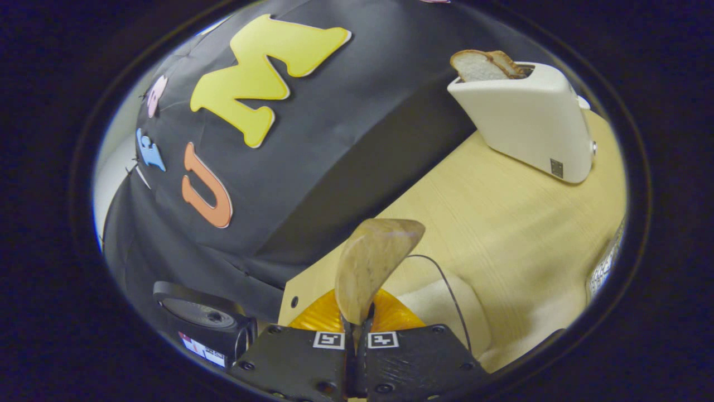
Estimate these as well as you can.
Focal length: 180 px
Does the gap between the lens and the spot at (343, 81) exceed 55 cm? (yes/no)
no

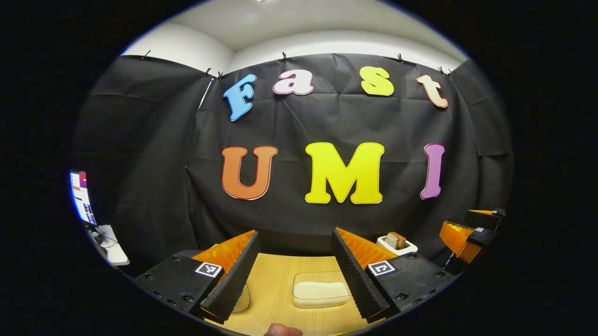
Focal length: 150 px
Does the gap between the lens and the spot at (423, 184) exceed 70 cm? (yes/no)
no

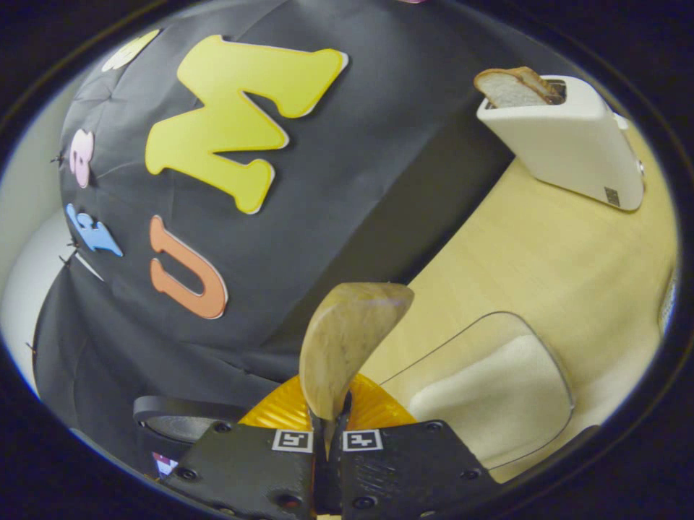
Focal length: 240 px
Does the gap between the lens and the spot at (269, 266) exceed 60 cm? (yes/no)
no

